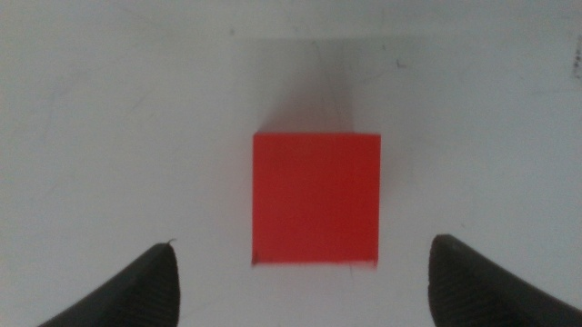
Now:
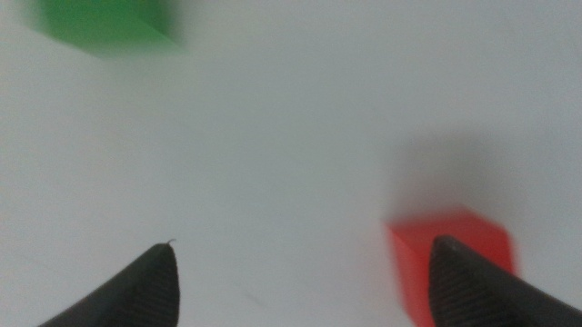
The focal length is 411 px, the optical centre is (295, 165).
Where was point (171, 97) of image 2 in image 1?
out of view
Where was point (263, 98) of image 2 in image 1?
out of view
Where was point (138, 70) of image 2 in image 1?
out of view
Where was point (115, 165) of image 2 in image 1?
out of view
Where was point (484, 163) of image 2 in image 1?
out of view
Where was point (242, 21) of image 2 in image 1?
out of view
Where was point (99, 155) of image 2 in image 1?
out of view
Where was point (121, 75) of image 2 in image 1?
out of view
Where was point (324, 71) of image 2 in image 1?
out of view
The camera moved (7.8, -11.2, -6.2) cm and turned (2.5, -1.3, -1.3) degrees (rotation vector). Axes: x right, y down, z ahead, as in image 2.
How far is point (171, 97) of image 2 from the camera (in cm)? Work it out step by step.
Match in image 1: out of view, so can't triangulate
Depth by eye ≈ 24.1 cm
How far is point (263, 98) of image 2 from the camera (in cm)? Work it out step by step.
Match in image 1: out of view, so can't triangulate
Depth by eye ≈ 24.1 cm
